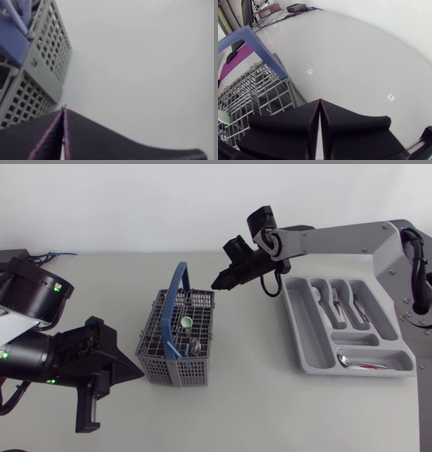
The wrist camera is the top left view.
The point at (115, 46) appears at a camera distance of 11 inches.
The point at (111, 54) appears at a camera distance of 11 inches.
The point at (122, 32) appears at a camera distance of 11 inches.
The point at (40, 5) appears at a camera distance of 7 inches.
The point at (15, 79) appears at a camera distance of 6 inches.
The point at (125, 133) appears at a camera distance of 10 inches.
